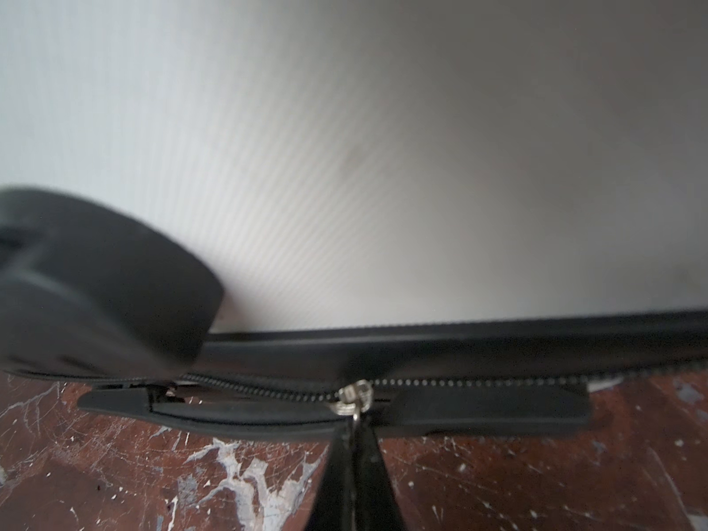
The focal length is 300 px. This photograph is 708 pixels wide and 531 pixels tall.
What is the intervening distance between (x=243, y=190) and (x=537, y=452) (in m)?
0.161

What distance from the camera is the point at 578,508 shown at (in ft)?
0.400

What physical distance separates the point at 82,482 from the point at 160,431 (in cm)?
7.3

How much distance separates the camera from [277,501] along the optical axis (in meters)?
0.164

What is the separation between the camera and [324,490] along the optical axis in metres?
0.067

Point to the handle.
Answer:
(75, 276)

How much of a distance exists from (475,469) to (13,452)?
15.42 inches

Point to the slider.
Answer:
[354,396]

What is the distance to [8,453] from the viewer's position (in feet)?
0.873

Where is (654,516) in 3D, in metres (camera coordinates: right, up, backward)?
(0.114, -0.089, -0.114)

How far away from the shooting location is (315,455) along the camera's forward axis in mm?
168

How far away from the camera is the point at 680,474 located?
0.384ft

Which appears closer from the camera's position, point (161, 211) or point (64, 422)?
point (161, 211)

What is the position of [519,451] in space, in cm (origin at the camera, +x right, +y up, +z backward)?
(7.6, -8.0, -13.7)

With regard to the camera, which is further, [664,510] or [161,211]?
[664,510]

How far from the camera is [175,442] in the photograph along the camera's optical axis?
0.207 metres

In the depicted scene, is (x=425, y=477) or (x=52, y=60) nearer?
(x=52, y=60)

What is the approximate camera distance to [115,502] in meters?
0.201

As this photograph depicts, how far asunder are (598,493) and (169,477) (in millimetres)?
238
